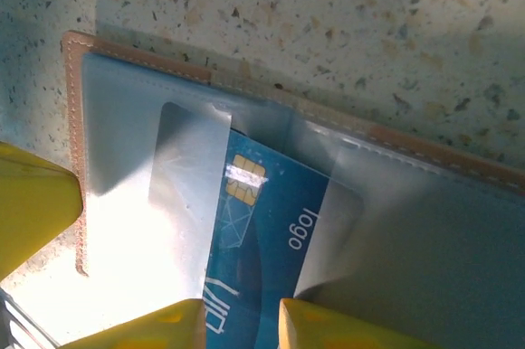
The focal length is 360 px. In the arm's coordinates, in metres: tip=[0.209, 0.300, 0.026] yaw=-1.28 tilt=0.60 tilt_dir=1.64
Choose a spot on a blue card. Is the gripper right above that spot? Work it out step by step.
Blue card: at (252, 255)
Spot straight below the gripper: (254, 304)
Error right in the image ≈ 0.000 m
Error up in the image ≈ 0.015 m
Image right, in the arm's axes = (cos(yaw), sin(yaw)) = (cos(-1.28), sin(-1.28)) = (0.287, -0.958)
Image up, in the arm's axes = (-sin(yaw), cos(yaw)) = (0.958, 0.287)
Move = error right × image right + error up × image up = 0.000 × (0.287, -0.958) + 0.015 × (0.958, 0.287) = (0.014, 0.004) m
New position = tip + move = (0.209, 0.300) + (0.014, 0.004) = (0.223, 0.304) m
Length of the move = √(0.014² + 0.004²) = 0.015 m
Lined up (within 0.02 m)? 0.015 < 0.02, so yes
